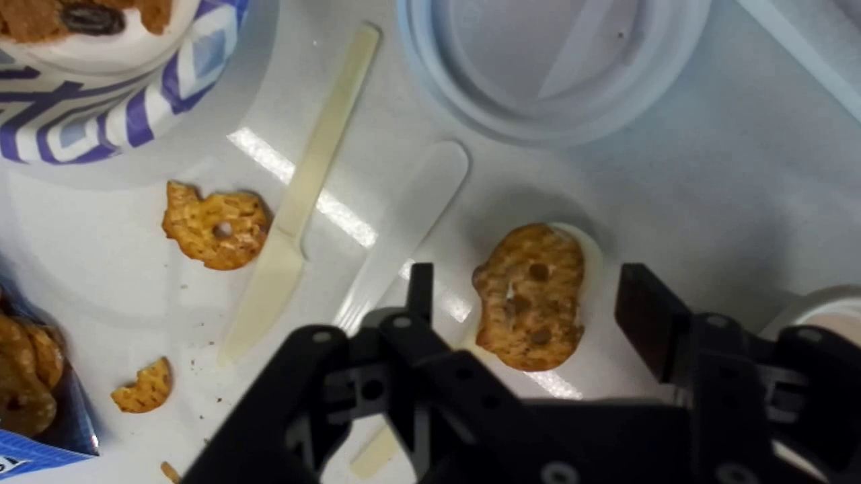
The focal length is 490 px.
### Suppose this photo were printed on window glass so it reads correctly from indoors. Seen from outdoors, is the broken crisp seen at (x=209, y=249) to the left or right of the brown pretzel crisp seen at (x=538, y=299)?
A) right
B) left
A

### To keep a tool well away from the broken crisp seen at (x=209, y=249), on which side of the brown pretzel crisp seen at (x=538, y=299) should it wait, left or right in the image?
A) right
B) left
A

